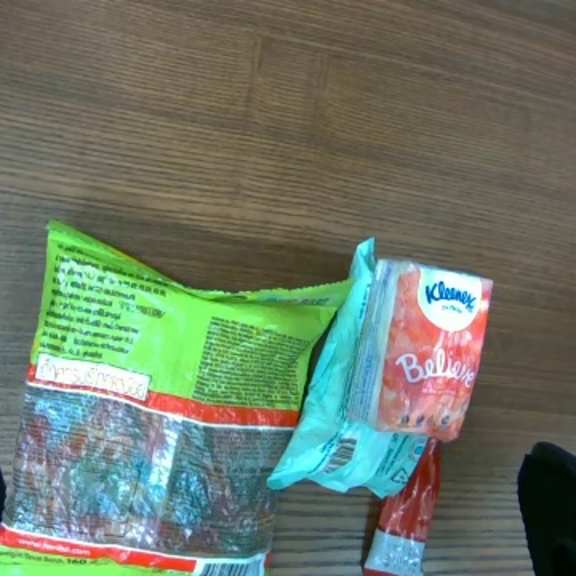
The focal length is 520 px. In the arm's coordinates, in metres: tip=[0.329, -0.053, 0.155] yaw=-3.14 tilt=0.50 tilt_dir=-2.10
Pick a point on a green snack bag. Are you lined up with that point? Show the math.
Green snack bag: pixel (168, 367)
Where the gripper would land: (178, 354)
Error right in the picture ≈ -0.004 m
Error up in the picture ≈ -0.006 m
Picture right, in the arm's axes = (cos(yaw), sin(yaw)) = (cos(-3.14), sin(-3.14)) = (-1.000, -0.002)
Picture up, in the arm's axes = (-sin(yaw), cos(yaw)) = (0.002, -1.000)
Move = error right * picture right + error up * picture up = -0.004 * (-1.000, -0.002) + (-0.006) * (0.002, -1.000) = (0.004, 0.006) m
New position = tip + move = (0.329, -0.053) + (0.004, 0.006) = (0.333, -0.047) m
Length of the move = sqrt(0.004^2 + 0.006^2) = 0.007 m
Lined up (within 0.02 m)? 0.007 < 0.02, so yes
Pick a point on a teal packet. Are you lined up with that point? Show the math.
Teal packet: pixel (343, 455)
Where the gripper would land: (178, 354)
Error right in the picture ≈ 0.078 m
Error up in the picture ≈ -0.049 m
Picture right, in the arm's axes = (cos(yaw), sin(yaw)) = (cos(-3.14), sin(-3.14)) = (-1.000, -0.002)
Picture up, in the arm's axes = (-sin(yaw), cos(yaw)) = (0.002, -1.000)
Move = error right * picture right + error up * picture up = 0.078 * (-1.000, -0.002) + (-0.049) * (0.002, -1.000) = (-0.078, 0.049) m
New position = tip + move = (0.329, -0.053) + (-0.078, 0.049) = (0.251, -0.004) m
Length of the move = sqrt((-0.078)^2 + 0.049^2) = 0.092 m
Lined up (within 0.02 m)? 0.092 >= 0.02, so no
